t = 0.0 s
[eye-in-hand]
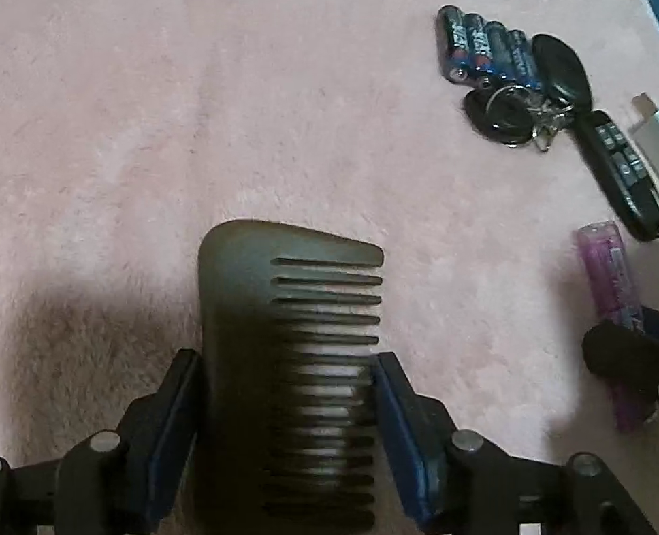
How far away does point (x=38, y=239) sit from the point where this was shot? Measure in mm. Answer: 108 millimetres
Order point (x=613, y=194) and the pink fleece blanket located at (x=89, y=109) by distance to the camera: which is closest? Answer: the pink fleece blanket located at (x=89, y=109)
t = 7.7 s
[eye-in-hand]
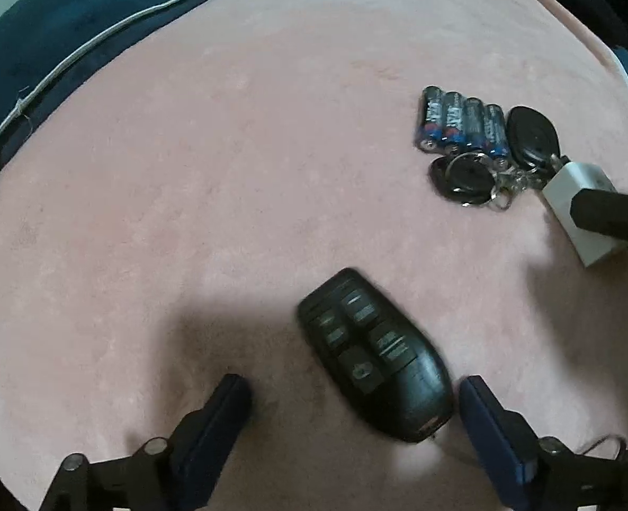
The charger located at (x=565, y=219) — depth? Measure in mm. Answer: 121 millimetres
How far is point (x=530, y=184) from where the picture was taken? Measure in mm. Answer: 137 millimetres
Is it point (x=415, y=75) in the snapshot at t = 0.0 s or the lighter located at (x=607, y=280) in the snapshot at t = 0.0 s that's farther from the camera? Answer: point (x=415, y=75) in the snapshot at t = 0.0 s
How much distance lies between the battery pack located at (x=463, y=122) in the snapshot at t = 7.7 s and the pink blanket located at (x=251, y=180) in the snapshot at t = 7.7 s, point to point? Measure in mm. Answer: 111 millimetres
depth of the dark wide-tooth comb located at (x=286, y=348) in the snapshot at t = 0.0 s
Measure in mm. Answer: 111 millimetres
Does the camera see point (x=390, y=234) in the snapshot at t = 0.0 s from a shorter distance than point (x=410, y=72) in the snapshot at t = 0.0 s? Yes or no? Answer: yes
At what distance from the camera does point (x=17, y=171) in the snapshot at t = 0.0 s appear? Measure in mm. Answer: 113 millimetres
